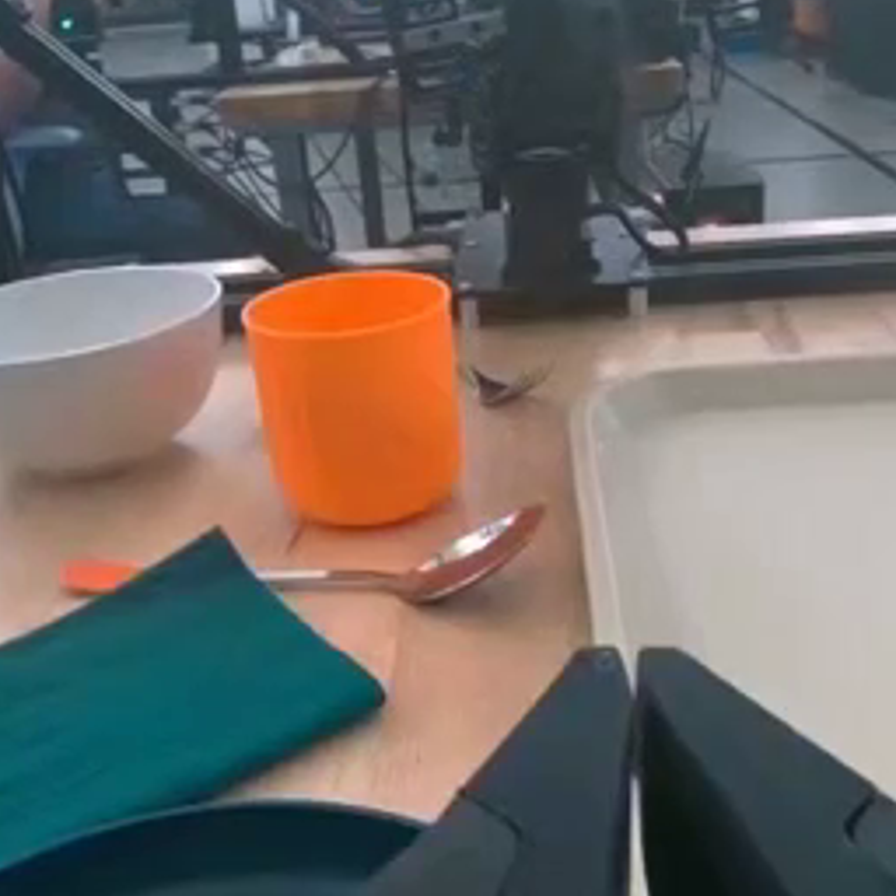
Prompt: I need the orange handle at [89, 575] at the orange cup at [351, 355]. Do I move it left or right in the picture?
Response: right

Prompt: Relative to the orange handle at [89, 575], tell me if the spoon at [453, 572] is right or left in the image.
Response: right

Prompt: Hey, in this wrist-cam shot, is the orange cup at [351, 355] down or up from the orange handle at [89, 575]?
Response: up

